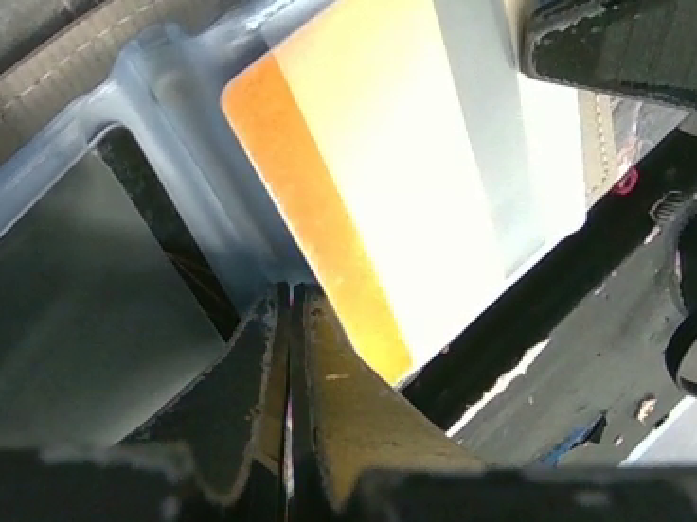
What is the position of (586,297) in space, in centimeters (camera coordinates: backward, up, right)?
(-23.6, -1.0, 6.6)

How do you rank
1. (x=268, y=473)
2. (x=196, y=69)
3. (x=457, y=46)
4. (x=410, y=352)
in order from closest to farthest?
(x=268, y=473) → (x=196, y=69) → (x=457, y=46) → (x=410, y=352)

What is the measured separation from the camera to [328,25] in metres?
0.11

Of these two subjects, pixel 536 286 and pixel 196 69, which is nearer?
pixel 196 69

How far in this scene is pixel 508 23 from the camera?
5.25 inches

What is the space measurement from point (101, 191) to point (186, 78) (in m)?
0.02

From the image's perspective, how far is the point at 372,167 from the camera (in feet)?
0.43

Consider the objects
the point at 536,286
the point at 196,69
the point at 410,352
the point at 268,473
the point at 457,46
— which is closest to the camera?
the point at 268,473

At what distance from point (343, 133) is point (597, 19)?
41mm

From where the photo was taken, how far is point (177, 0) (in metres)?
0.11

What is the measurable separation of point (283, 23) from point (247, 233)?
35 mm

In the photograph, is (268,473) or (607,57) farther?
(607,57)

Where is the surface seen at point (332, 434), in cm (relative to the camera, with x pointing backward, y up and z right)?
(-8.4, -1.7, -0.2)

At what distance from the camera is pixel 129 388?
0.442ft

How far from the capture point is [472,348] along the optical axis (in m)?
0.23

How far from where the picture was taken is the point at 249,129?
11.3 cm

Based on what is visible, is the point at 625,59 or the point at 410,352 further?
the point at 410,352

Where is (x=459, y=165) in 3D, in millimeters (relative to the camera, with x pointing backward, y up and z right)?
(-145, 17, 19)

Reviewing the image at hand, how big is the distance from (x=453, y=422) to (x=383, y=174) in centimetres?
11.3

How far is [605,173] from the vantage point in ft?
0.64

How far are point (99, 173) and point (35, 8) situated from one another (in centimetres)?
2.4

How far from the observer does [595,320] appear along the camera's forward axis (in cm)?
24.5
